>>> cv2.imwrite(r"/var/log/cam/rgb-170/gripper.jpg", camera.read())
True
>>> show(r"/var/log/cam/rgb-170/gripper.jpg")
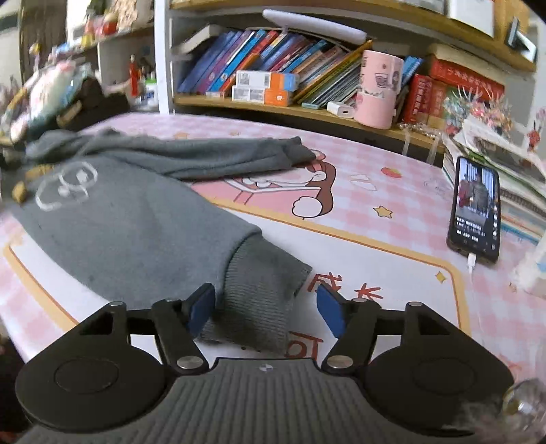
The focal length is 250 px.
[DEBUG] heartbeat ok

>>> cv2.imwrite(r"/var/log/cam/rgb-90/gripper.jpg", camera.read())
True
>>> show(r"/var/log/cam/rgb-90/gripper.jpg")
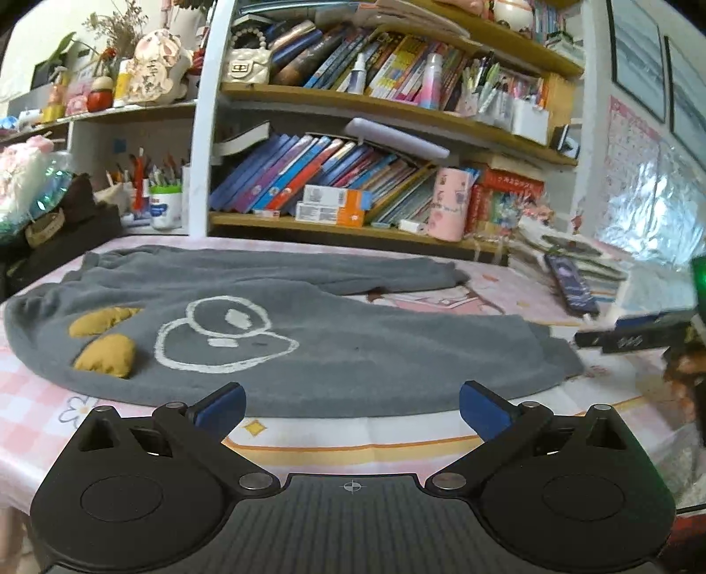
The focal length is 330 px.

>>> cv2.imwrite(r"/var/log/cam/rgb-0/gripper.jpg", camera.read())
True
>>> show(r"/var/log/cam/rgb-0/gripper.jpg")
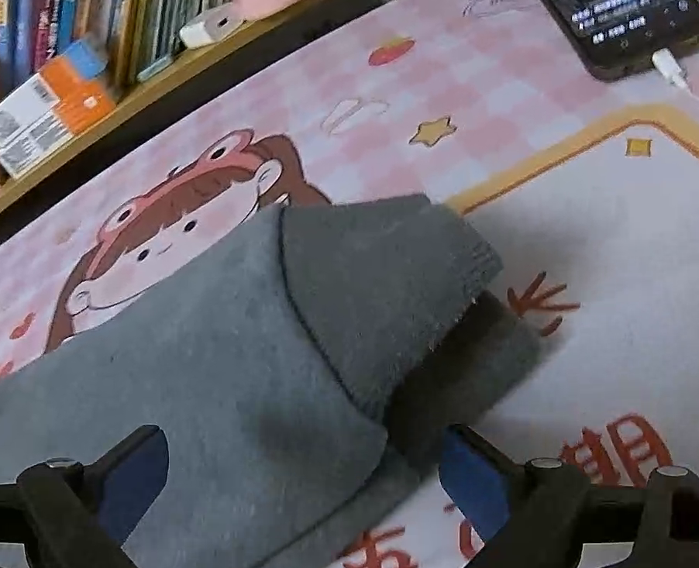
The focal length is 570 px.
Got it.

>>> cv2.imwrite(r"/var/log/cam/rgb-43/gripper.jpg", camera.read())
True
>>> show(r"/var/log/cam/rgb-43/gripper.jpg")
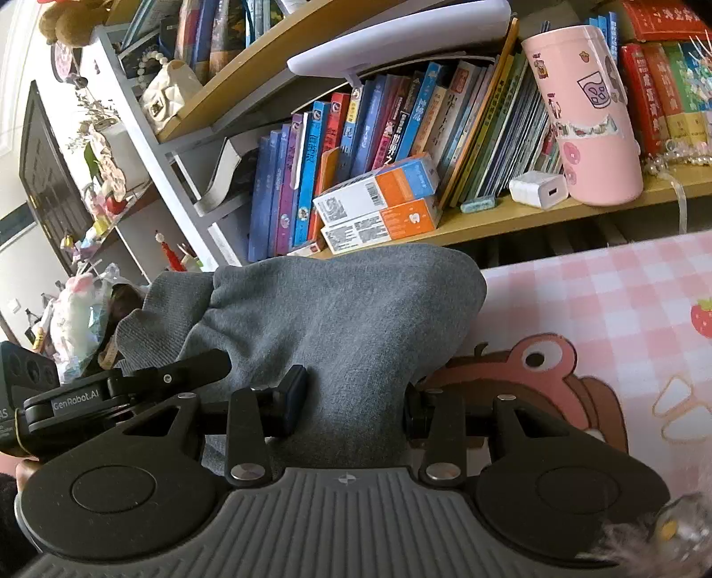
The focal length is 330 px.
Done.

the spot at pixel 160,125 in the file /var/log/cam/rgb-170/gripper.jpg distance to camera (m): 0.540
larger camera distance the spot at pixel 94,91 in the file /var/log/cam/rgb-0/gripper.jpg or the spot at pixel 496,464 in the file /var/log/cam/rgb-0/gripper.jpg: spot at pixel 94,91 in the file /var/log/cam/rgb-0/gripper.jpg
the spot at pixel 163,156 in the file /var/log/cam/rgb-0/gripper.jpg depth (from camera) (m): 0.466
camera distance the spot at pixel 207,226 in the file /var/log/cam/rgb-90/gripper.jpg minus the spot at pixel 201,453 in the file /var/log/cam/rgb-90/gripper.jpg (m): 0.558
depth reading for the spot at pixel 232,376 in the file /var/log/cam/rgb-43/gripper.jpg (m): 0.156
